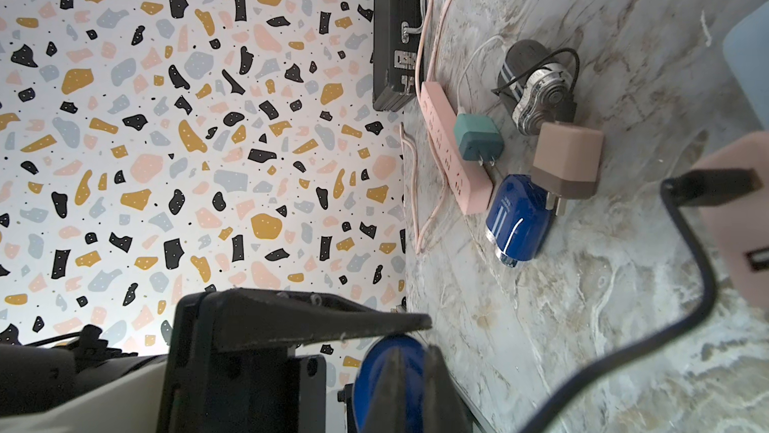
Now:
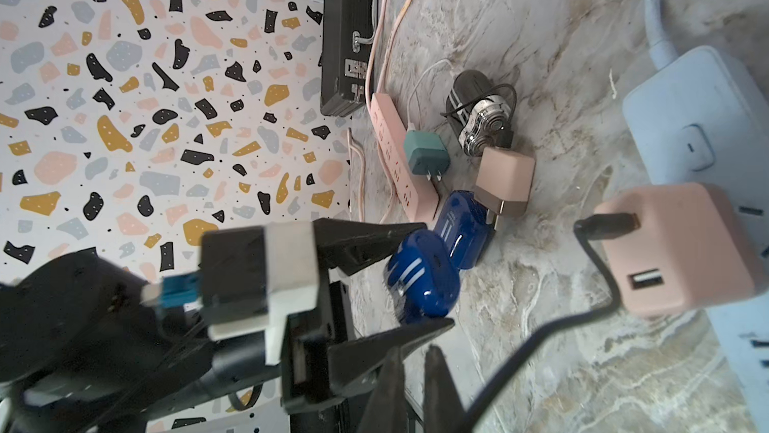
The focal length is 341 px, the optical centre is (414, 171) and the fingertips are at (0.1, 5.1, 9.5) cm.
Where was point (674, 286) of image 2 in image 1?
out of view
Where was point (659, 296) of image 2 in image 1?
out of view
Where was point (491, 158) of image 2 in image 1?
[550, 134]
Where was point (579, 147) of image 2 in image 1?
[661, 112]
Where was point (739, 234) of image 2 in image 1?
out of view
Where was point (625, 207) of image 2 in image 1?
[738, 160]
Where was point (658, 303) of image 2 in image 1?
out of view
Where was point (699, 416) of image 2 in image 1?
out of view
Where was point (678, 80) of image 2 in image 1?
out of view
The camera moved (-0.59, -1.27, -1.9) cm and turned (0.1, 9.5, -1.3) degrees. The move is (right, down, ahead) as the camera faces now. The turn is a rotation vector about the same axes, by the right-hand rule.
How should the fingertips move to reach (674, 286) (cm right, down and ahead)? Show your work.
Match in image 1: out of view, so can't triangulate
Estimated depth ~ 11.1 cm
Right of the camera ~ 8.5 cm
Down from the camera ~ 3.5 cm
Offset = (right, down, depth) - fingertips = (8.5, 3.5, 11.1) - (0.1, 5.1, 9.5) = (8.4, -1.6, 1.6) cm
Between the fingers? no
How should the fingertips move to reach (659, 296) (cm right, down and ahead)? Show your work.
Match in image 1: out of view, so can't triangulate
Estimated depth ~ 11.4 cm
Right of the camera ~ 8.2 cm
Down from the camera ~ 3.9 cm
Offset = (right, down, depth) - fingertips = (8.2, 3.9, 11.4) - (0.1, 5.1, 9.5) = (8.1, -1.2, 1.9) cm
Between the fingers? no
